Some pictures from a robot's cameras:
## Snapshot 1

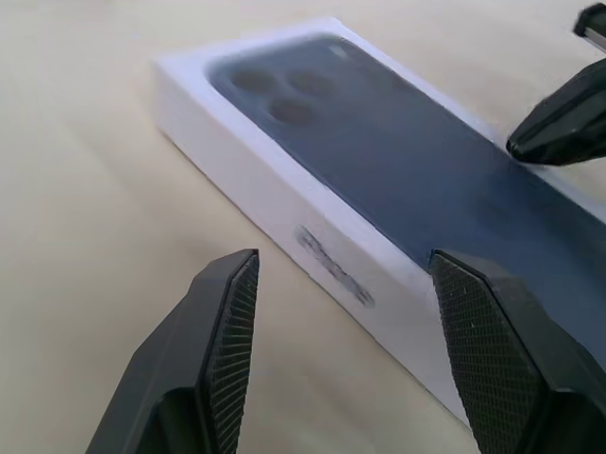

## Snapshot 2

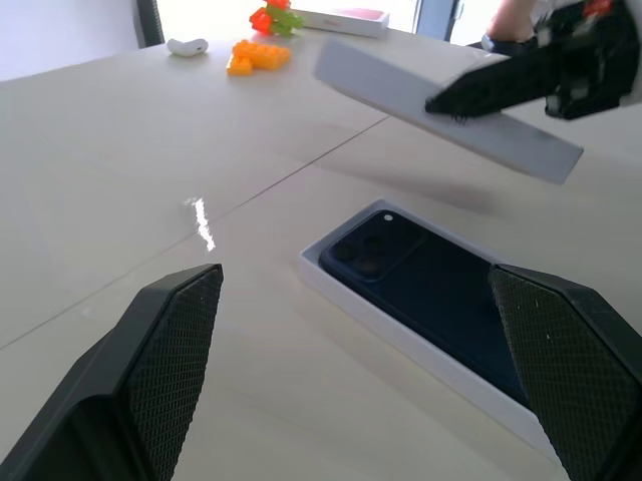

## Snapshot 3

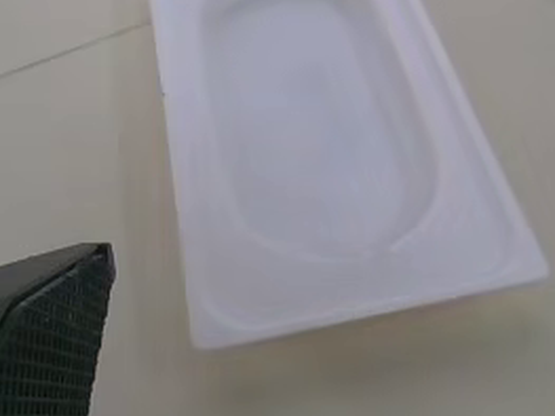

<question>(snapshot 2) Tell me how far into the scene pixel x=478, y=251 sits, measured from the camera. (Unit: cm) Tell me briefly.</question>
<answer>25.1 cm or so.</answer>
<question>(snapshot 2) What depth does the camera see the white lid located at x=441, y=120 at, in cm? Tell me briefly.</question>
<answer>Depth: 26.2 cm.</answer>
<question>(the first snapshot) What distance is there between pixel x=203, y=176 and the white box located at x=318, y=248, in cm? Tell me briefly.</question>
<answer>It's about 5.5 cm.</answer>
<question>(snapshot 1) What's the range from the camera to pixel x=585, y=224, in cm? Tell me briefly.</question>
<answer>The camera is 14.9 cm from pixel x=585, y=224.</answer>
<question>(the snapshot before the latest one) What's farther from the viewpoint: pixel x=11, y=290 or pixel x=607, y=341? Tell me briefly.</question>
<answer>Pixel x=11, y=290, I'd say.</answer>
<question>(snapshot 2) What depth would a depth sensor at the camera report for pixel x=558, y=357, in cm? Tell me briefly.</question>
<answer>Roughly 7.3 cm from the viewpoint.</answer>
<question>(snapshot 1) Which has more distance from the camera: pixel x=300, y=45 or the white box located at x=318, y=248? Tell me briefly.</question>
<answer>That's pixel x=300, y=45.</answer>
